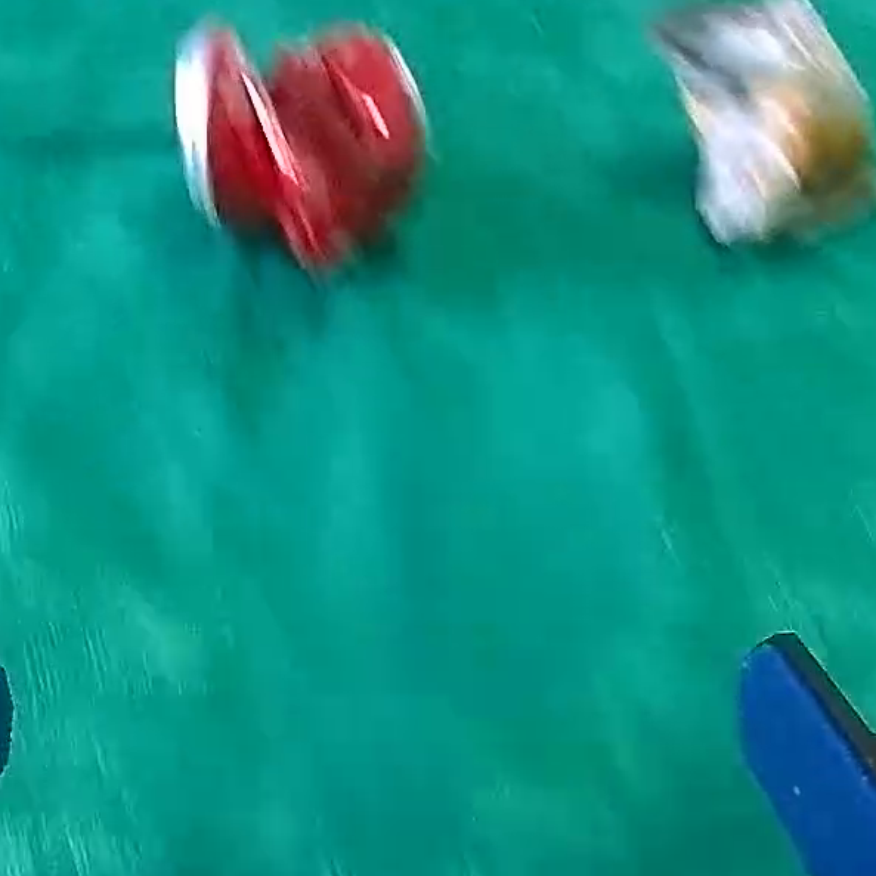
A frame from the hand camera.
<question>Which is nearer to the camera, would you say: the crumpled snack wrapper or the crushed red can? Use a full sentence.</question>
<answer>When the crumpled snack wrapper and the crushed red can are compared by distance to the camera, the closer is the crushed red can.</answer>
<question>Do you know how wide the crushed red can is? Use a full sentence.</question>
<answer>The width across the crushed red can works out to 61 millimeters.</answer>
<question>how far apart the crushed red can at x=302, y=139 and the crumpled snack wrapper at x=774, y=114
Reply in plain English.</question>
<answer>Straight-line distance, the crushed red can to the crumpled snack wrapper: 144 millimeters.</answer>
<question>What's the depth of the green cloth in this frame? Use a full sentence.</question>
<answer>Looking through the camera, the green cloth is about 172 millimeters away.</answer>
